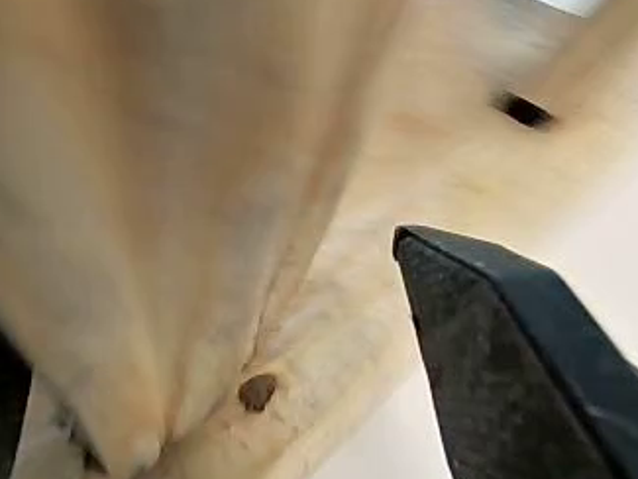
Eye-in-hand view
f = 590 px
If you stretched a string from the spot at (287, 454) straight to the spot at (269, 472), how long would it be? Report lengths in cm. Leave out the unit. 0.5
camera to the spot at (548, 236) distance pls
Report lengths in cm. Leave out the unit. 18.8
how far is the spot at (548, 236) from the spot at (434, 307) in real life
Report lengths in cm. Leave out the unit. 11.2
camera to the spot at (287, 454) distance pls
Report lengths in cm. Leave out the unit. 10.8
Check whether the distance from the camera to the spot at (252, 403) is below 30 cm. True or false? true
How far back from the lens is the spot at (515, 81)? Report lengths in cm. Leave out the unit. 23.7
